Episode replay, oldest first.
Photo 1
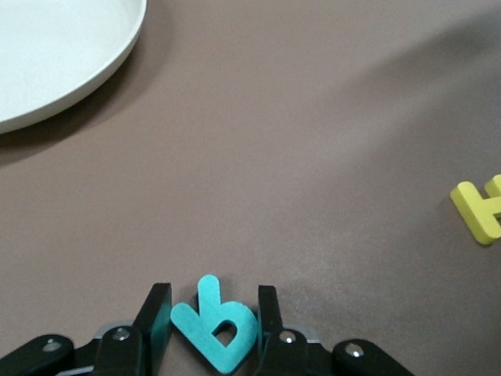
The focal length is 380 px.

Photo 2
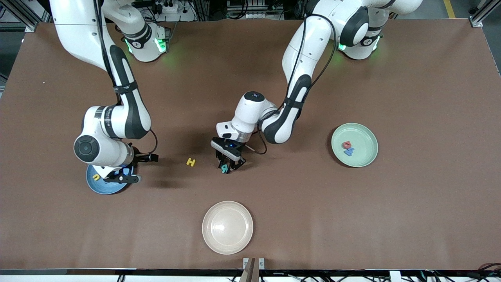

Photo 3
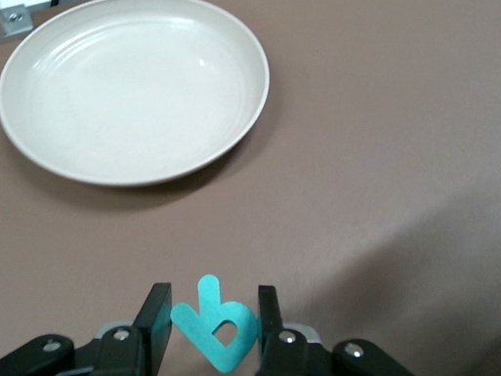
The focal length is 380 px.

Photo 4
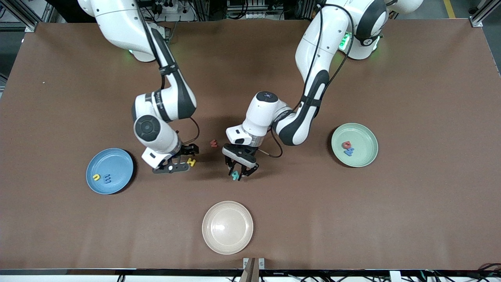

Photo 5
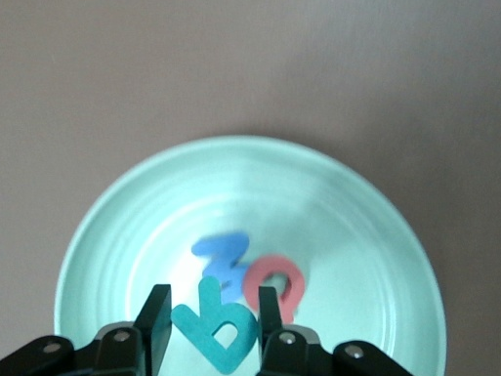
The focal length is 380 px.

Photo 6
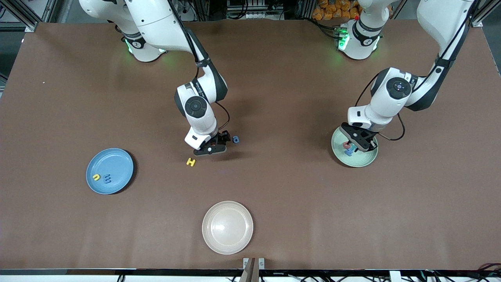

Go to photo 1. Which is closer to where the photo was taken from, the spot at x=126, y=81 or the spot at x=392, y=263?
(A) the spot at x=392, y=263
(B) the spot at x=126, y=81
(A) the spot at x=392, y=263
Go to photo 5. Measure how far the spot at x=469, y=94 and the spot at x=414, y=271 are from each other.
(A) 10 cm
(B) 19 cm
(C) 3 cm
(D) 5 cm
(A) 10 cm
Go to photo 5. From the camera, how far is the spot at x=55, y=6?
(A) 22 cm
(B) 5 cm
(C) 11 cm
(A) 22 cm
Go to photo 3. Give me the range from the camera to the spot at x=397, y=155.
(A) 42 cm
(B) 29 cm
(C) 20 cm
(B) 29 cm
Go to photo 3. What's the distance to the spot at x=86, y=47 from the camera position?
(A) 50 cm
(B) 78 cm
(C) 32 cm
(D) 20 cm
(C) 32 cm
